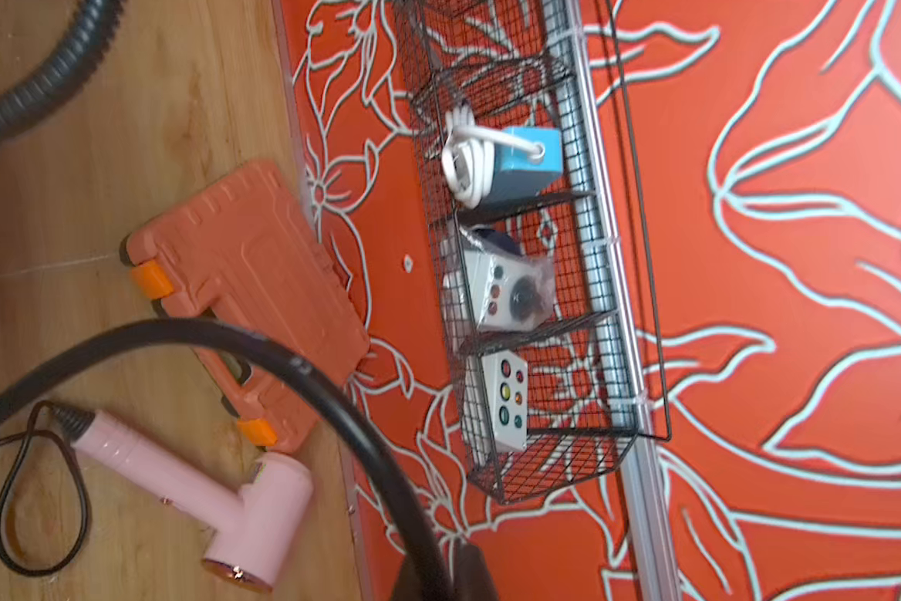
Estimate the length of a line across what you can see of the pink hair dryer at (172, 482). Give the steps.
True span: about 19.5 cm
Opposite edges: (72, 440), (294, 533)
Span in pixels = sqrt((294 - 72)^2 + (533 - 440)^2) = 241 px
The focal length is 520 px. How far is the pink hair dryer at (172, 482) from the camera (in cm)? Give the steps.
Depth = focal length * true span / span in pixels = 520 * 19.5 / 241 = 42.1 cm
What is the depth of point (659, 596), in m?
0.513
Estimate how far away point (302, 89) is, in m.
0.693
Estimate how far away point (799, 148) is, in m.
0.425
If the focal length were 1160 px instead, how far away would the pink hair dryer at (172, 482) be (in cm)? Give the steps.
Depth = focal length * true span / span in pixels = 1160 * 19.5 / 241 = 93.9 cm
